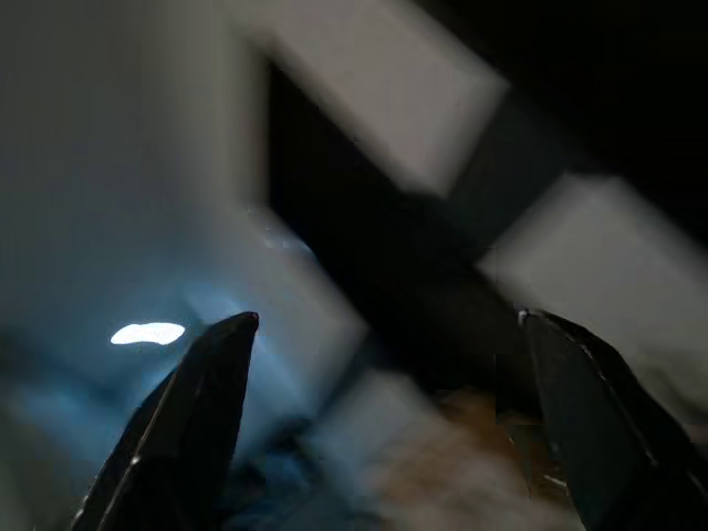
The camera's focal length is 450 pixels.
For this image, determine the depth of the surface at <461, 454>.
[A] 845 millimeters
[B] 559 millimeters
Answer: [A] 845 millimeters
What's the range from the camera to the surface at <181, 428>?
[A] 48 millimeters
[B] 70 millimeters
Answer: [B] 70 millimeters
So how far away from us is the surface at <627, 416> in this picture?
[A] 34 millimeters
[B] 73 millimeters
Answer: [B] 73 millimeters
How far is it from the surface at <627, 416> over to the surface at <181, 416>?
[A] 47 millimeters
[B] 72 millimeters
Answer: [B] 72 millimeters
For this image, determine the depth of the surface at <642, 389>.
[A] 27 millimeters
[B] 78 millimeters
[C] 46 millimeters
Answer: [B] 78 millimeters
